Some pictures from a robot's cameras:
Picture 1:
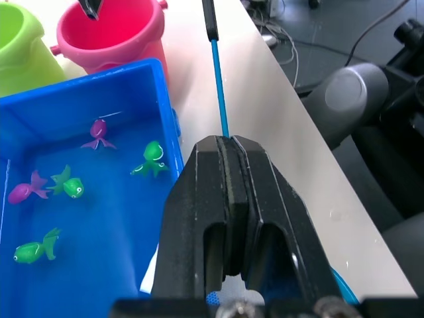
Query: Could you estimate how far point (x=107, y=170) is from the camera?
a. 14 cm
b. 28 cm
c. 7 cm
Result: b
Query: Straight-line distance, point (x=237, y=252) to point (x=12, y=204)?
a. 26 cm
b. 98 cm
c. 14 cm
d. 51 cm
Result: a
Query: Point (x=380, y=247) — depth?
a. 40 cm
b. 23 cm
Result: b
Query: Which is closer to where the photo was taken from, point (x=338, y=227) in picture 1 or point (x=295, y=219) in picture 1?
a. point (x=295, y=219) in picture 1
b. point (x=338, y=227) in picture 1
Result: a
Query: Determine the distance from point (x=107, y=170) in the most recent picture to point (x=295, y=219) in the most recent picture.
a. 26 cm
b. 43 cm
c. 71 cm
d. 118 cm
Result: a
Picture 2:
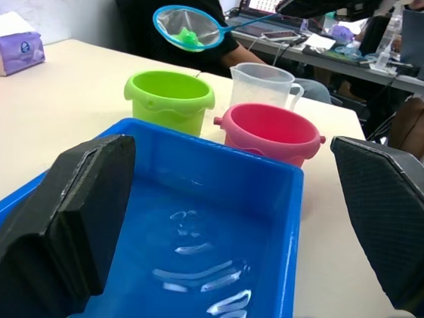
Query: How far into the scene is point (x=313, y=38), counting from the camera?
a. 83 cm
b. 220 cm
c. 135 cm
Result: c
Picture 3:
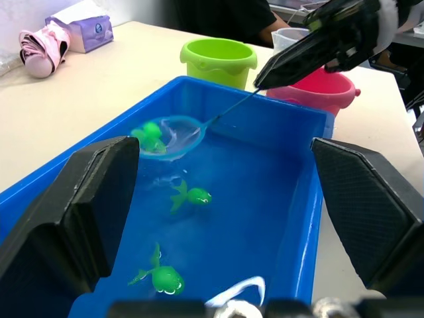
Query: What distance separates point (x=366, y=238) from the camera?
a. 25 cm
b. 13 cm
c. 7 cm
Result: c
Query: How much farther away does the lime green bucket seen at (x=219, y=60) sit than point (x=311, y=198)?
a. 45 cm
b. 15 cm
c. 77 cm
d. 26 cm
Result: b
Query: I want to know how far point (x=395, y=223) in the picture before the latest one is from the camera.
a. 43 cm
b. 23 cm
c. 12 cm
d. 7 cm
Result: d
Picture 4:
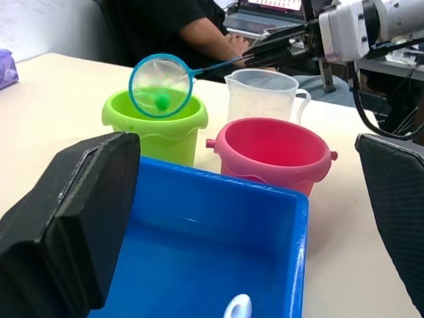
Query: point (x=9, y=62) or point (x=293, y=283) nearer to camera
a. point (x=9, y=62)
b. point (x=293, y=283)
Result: b
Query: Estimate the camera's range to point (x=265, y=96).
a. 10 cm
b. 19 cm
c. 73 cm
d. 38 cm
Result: d
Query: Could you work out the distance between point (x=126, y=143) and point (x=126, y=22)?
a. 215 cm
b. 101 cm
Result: b
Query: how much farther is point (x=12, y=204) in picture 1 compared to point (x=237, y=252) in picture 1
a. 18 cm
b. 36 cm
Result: a
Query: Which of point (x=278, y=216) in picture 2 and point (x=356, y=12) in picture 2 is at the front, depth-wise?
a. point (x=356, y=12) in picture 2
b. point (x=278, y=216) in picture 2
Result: b
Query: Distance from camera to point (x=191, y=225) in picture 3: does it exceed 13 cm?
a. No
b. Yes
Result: b
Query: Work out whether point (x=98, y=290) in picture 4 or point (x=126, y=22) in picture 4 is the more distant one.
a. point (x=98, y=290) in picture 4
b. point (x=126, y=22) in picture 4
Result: b
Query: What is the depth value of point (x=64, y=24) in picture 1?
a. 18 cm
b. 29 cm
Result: b
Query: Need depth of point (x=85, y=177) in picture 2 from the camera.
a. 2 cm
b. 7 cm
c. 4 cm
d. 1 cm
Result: b
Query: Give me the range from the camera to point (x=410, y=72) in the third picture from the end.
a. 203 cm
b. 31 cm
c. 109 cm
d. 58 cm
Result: c
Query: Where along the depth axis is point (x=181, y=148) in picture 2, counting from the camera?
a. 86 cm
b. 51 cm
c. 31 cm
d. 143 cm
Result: c
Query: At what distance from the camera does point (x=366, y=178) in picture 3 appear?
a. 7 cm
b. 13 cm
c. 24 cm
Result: a
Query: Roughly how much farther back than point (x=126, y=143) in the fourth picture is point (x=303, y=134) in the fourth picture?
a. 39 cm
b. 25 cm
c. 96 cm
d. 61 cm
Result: b
